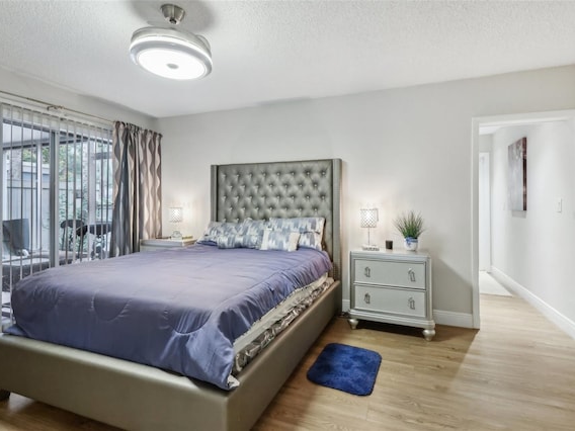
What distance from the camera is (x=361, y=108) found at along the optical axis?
10.8 ft

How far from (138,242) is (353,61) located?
10.5 feet

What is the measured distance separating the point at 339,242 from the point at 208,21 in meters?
2.28

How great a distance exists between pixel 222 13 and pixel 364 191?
2117 mm

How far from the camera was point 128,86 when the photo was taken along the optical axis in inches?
123

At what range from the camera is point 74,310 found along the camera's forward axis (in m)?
1.59

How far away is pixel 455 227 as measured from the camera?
2996mm

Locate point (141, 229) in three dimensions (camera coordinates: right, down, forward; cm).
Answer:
(-188, 17, 392)

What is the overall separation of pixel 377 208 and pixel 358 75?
1.30 meters

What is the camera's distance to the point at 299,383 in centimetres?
196

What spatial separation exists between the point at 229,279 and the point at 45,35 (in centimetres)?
220

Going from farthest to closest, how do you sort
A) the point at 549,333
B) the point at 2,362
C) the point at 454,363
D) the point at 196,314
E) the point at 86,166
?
the point at 86,166 → the point at 549,333 → the point at 454,363 → the point at 2,362 → the point at 196,314

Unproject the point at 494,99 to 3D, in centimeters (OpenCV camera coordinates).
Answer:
(194, -109, 288)

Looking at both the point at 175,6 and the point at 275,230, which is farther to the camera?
the point at 275,230

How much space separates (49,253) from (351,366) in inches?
123

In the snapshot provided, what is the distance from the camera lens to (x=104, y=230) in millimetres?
3608

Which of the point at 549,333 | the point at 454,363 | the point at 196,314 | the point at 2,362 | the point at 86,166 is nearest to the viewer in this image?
the point at 196,314

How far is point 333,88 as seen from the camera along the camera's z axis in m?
3.18

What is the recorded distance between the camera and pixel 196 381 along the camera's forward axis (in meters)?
1.33

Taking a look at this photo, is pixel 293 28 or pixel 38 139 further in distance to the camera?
pixel 38 139

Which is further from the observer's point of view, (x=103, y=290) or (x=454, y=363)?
(x=454, y=363)

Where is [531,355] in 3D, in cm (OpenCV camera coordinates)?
(186, 107, 234)

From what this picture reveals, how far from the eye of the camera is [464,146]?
2961mm
